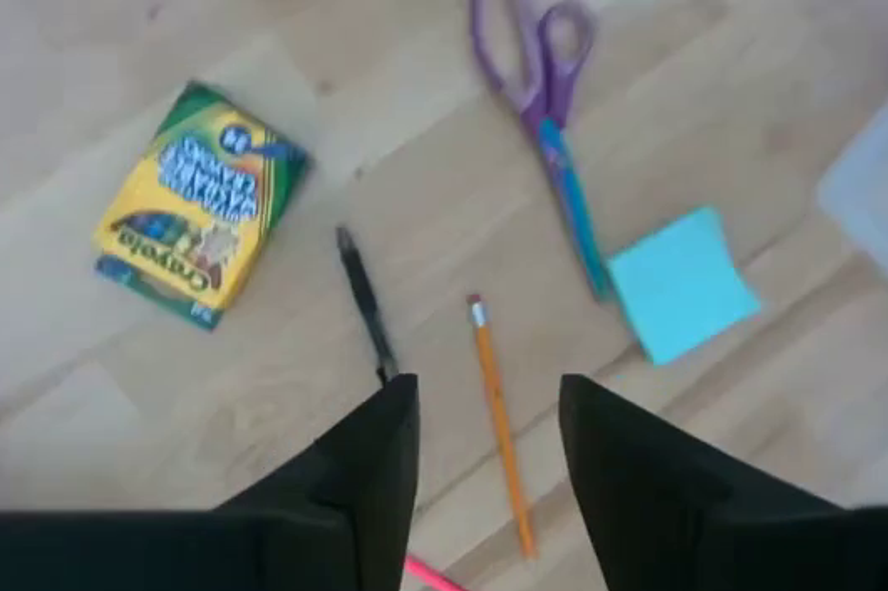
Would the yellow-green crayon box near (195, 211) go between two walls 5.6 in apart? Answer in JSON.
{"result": true}
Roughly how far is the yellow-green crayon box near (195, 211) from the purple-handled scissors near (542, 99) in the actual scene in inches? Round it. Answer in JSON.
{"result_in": 8}
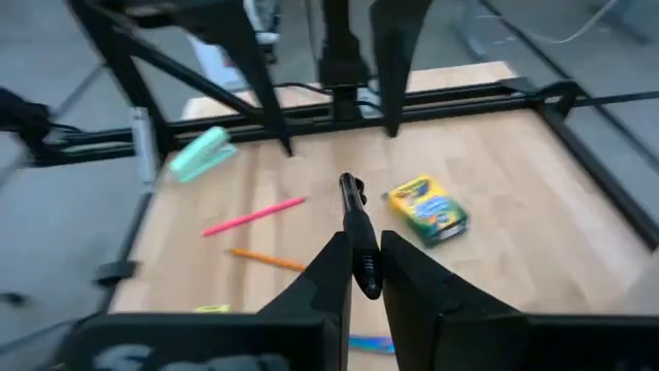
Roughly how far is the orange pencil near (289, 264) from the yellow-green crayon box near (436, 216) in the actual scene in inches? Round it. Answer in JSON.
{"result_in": 8}
